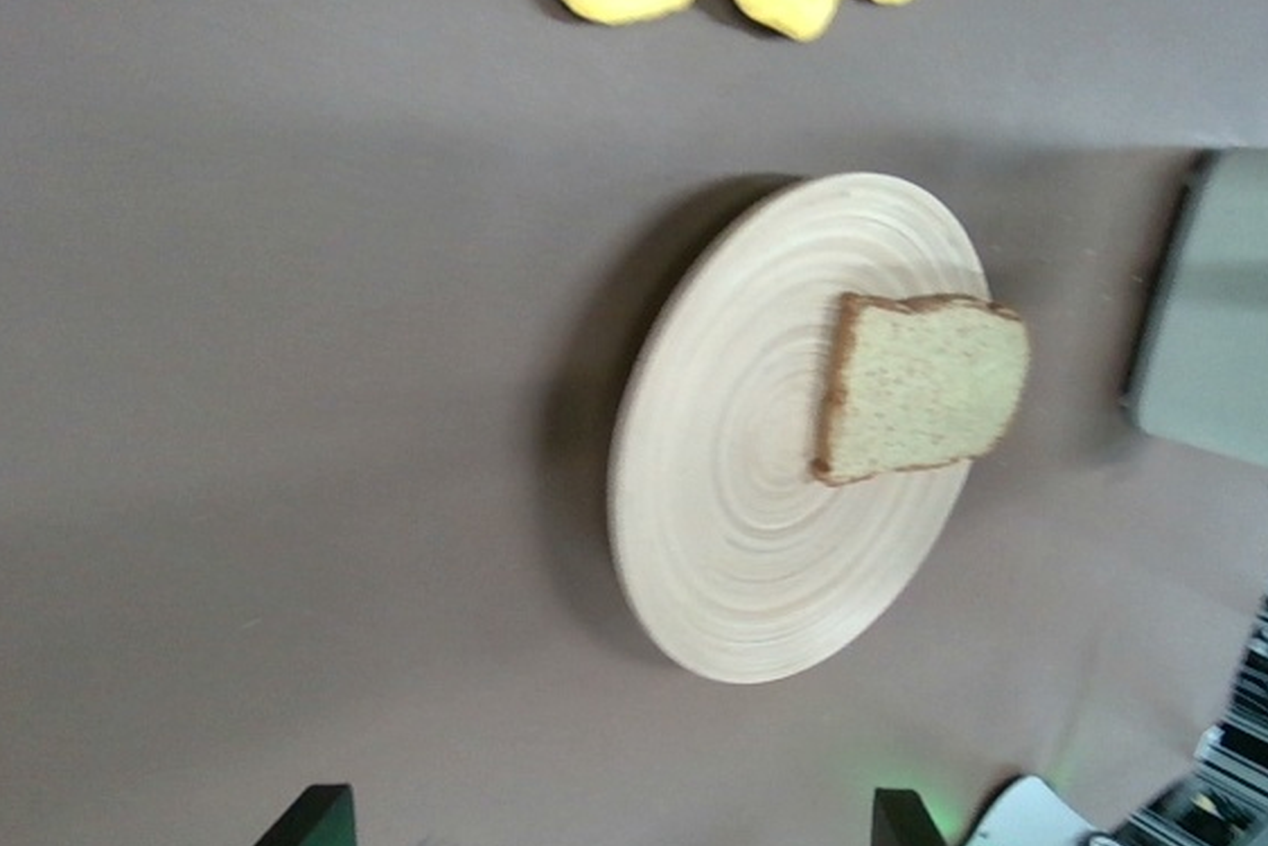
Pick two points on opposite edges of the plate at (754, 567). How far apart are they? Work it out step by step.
Physical size ≈ 28.8 cm
Opposite edges: (680, 664), (918, 188)
Size in pixels = √((918 − 680)² + (664 − 188)²) = 532 px
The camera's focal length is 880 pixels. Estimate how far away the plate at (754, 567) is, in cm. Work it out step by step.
Depth = focal length × physical size ÷ size in pixels = 880 × 28.8 ÷ 532 = 47.6 cm
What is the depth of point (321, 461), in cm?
36.6
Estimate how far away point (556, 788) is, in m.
0.522
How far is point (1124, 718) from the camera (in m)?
1.123
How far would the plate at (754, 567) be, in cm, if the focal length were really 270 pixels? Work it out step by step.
Depth = focal length × physical size ÷ size in pixels = 270 × 28.8 ÷ 532 = 14.6 cm
